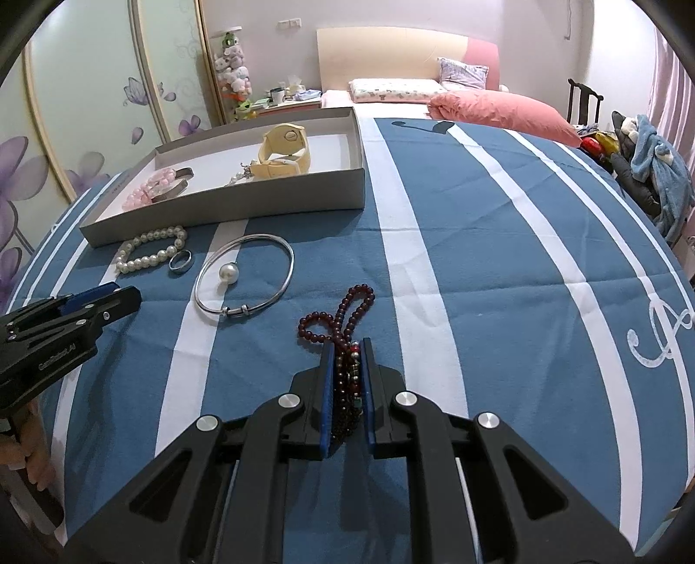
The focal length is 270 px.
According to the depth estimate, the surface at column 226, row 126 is 314 millimeters from the camera.
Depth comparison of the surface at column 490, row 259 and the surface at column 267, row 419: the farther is the surface at column 490, row 259.
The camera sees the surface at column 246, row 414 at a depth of 111 millimeters.
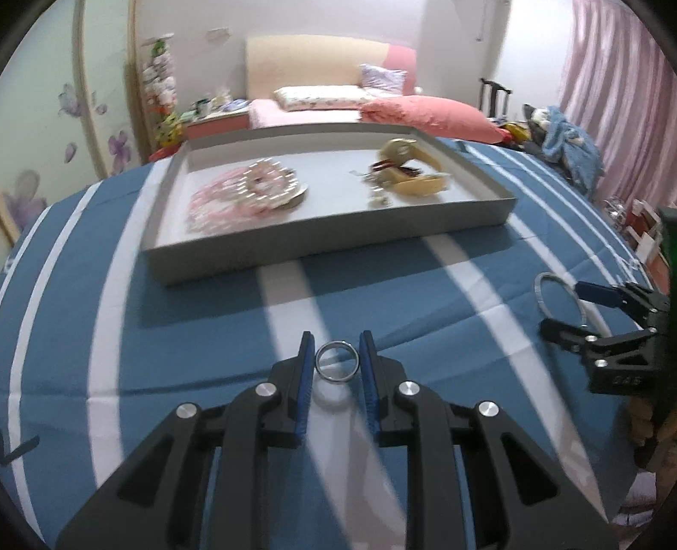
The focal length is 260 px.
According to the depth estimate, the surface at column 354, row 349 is 131 millimeters from the camera.
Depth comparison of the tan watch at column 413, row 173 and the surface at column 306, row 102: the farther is the surface at column 306, row 102.
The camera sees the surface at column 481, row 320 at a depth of 158 millimeters.
